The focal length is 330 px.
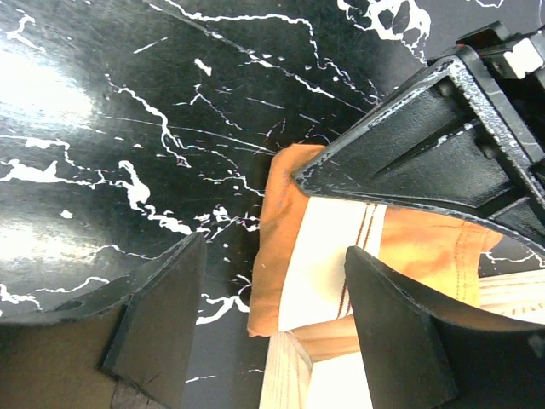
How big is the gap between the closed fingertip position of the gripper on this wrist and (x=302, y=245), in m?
0.016

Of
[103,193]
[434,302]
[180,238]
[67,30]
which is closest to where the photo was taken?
[434,302]

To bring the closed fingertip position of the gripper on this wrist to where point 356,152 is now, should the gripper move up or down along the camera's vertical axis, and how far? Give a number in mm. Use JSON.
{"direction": "up", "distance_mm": 43}

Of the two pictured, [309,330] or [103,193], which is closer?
[103,193]

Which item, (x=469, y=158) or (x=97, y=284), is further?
(x=97, y=284)

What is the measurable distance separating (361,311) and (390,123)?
74 mm

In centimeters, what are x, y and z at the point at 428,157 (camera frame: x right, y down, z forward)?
(6.1, -2.0, 13.2)

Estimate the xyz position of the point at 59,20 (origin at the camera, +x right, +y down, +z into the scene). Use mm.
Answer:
(-79, -69, 120)

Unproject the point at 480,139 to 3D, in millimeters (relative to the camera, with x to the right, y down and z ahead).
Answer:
(77, -26, 123)

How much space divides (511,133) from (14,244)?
195 mm

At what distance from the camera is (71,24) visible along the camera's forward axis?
122mm

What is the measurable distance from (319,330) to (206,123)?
0.123 meters

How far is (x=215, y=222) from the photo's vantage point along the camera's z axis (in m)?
0.170

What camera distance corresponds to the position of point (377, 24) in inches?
6.78

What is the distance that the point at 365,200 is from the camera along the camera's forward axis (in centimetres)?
15.0

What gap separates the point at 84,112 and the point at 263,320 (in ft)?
0.400

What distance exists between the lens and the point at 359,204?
15.7 cm

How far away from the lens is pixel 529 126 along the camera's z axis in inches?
4.67

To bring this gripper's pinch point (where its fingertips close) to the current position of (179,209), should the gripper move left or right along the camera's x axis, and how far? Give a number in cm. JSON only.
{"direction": "left", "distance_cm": 4.5}

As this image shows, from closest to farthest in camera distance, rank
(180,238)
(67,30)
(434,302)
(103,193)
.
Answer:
1. (434,302)
2. (67,30)
3. (103,193)
4. (180,238)

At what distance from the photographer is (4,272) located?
138mm

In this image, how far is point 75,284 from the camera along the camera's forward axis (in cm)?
15.1

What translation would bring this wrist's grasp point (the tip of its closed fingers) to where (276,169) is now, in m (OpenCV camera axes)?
(0.002, -0.038, 0.012)

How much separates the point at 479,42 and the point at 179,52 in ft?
0.384

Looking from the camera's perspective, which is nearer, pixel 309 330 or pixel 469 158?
pixel 469 158

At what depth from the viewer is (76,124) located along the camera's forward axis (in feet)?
0.434

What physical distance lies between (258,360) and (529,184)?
17.4 centimetres
